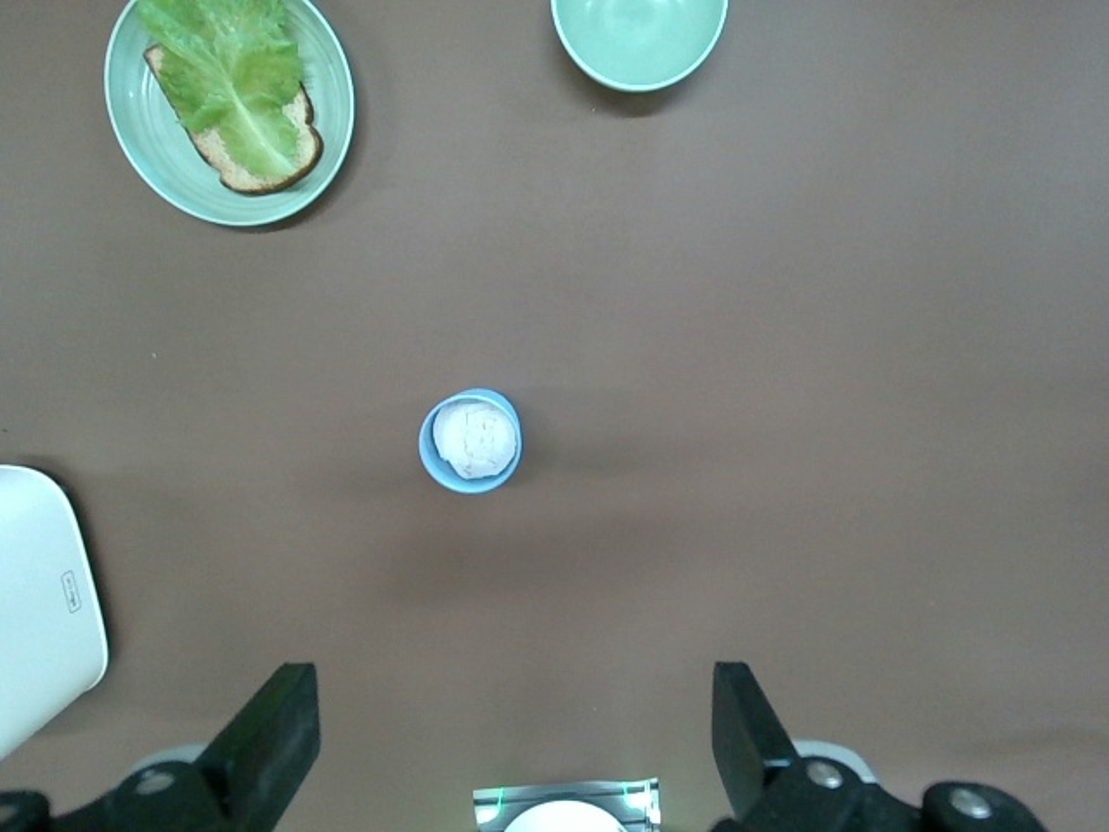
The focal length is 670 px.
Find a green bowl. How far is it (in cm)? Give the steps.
Location: (638, 33)
Opposite edges: (564, 46), (714, 46)
Size in pixels = 714 − 564 = 150 px
Actual size ≈ 11.6 cm
Depth = focal length × actual size / size in pixels = 670 × 11.6 / 150 = 51.8 cm
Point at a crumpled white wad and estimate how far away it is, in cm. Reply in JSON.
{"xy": [473, 434], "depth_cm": 56.4}
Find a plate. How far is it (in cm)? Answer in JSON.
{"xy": [149, 130], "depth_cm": 55.0}
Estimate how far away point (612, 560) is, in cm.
65.0
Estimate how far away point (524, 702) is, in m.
0.680
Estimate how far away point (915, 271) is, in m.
0.600
